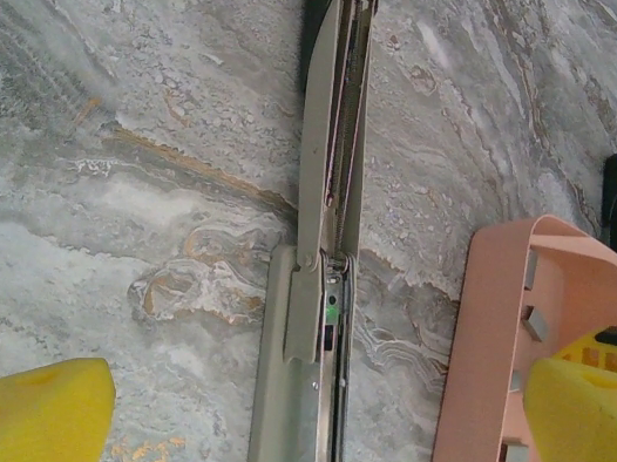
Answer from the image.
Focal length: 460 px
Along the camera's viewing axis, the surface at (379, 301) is 0.246 m out.
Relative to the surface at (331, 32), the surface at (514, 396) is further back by 0.108 m.
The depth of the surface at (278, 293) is 0.203 m.
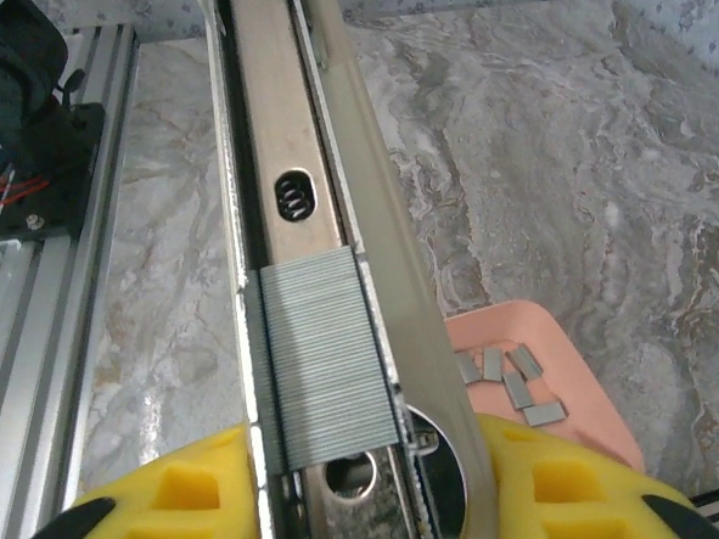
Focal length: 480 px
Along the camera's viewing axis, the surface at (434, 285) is 0.386 m out.
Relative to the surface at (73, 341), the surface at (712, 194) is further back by 0.083 m.
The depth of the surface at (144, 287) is 0.391 m.
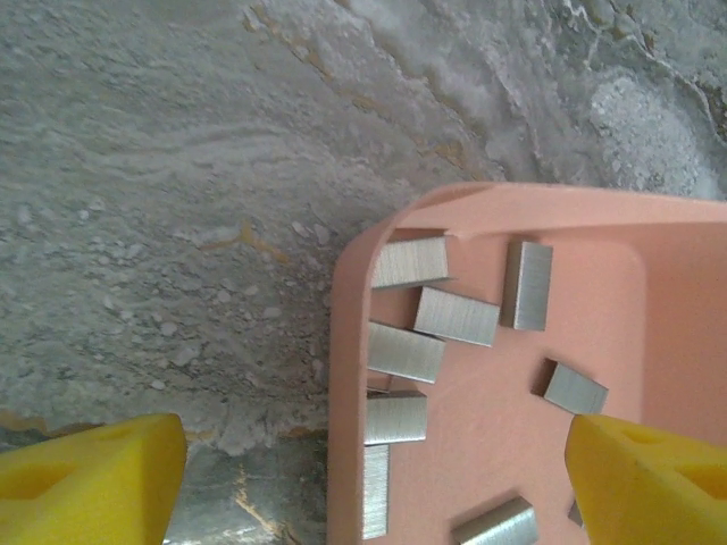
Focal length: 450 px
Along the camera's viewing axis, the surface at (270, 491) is 0.116 m out.
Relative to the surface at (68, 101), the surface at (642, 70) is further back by 0.059 m.
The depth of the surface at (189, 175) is 0.105 m.
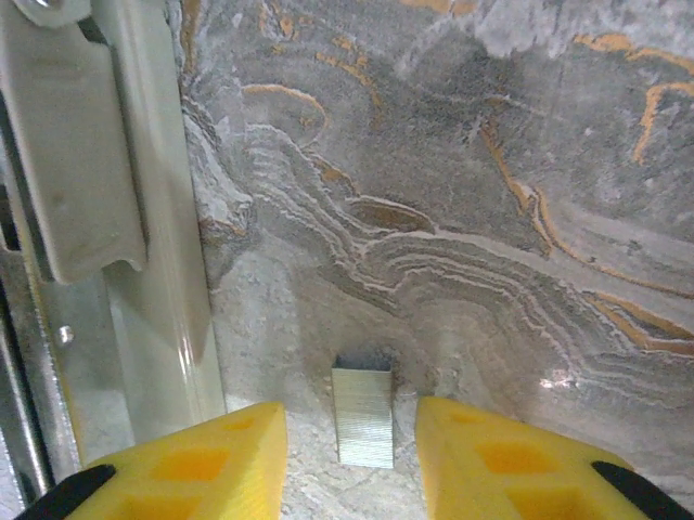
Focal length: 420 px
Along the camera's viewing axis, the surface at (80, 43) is 0.064 m out.
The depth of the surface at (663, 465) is 0.086 m.
